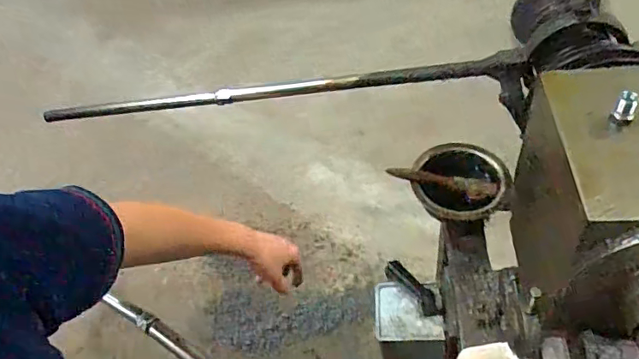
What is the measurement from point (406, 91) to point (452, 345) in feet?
3.726

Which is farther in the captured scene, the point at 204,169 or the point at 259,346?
the point at 204,169

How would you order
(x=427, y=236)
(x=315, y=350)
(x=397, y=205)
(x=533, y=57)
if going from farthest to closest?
(x=397, y=205), (x=427, y=236), (x=315, y=350), (x=533, y=57)

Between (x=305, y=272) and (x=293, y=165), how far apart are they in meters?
0.455

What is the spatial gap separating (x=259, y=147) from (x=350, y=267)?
0.595 metres

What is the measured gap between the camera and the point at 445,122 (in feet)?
5.472

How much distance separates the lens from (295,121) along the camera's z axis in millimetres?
1843

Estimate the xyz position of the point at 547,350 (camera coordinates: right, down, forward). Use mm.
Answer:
(215, 161, 479)

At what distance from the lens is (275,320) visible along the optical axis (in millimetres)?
1456

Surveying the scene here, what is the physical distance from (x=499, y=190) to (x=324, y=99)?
111.8 centimetres

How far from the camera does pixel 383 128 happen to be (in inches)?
68.62

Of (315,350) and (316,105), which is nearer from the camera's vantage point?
(315,350)

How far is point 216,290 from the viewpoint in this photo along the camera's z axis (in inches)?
59.36

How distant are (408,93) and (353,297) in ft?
2.211

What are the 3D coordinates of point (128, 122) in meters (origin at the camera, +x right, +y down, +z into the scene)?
(-0.707, -0.209, 1.939)

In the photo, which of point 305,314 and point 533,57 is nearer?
point 533,57

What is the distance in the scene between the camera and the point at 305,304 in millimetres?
1466

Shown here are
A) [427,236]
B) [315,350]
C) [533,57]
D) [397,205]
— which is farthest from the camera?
[397,205]

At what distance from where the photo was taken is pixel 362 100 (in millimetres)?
1743

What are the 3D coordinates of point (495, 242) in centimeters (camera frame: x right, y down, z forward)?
(25.2, 9.1, 73.3)

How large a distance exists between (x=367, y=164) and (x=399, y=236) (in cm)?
30.0

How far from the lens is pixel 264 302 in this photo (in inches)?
58.29

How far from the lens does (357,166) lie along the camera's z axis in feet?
5.904
